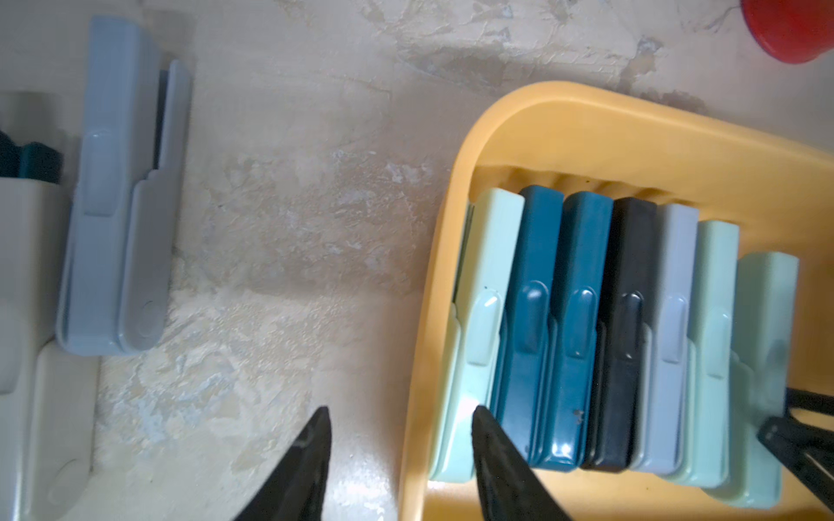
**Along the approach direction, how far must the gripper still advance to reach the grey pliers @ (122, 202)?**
64 mm.

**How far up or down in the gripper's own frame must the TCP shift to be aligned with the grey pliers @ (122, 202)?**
49 mm up.

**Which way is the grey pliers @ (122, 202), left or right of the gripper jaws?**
Left.

